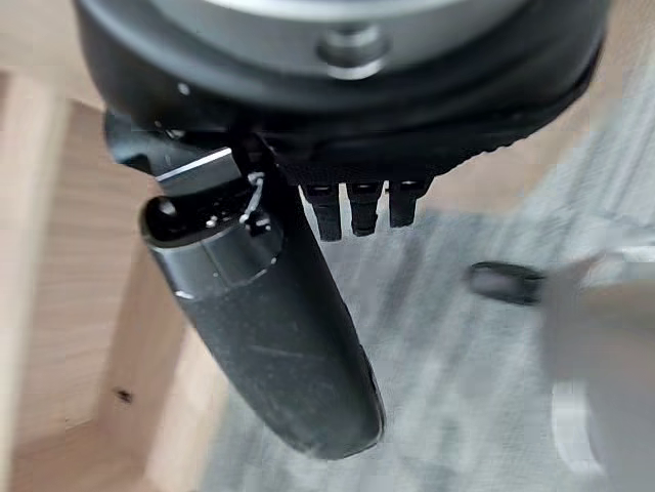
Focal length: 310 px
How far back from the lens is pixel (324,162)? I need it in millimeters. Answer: approximately 67mm
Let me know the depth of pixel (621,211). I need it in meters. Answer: approximately 0.486m
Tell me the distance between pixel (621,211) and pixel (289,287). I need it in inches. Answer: approximately 25.0in
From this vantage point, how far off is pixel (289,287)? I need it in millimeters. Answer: approximately 68mm
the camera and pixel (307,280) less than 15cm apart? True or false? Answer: true
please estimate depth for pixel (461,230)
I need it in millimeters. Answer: approximately 573mm
